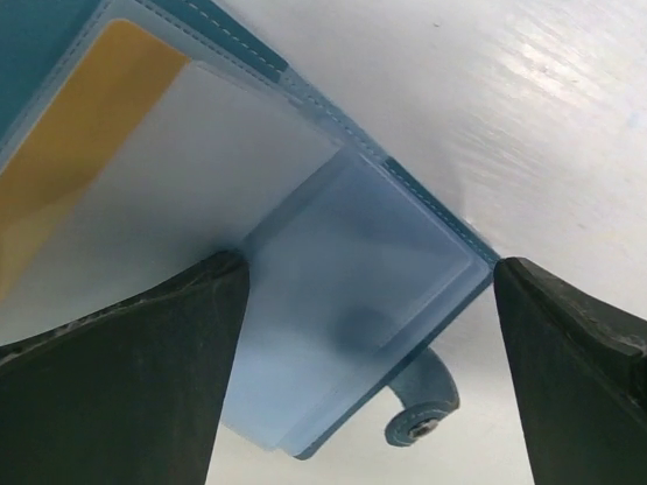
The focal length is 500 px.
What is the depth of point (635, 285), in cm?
19.9
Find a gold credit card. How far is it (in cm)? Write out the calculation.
Position in the image: (122, 76)
Opposite edges: (0, 173), (61, 220)
Span in pixels = sqrt((61 - 0)^2 + (220 - 173)^2) = 77 px
Actual span ≈ 1.6 cm
Depth = focal length * actual span / span in pixels = 500 * 1.6 / 77 = 10.4 cm
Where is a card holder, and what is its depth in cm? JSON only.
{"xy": [140, 147], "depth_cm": 11.1}
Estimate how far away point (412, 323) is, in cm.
17.1
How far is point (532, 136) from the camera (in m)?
0.162
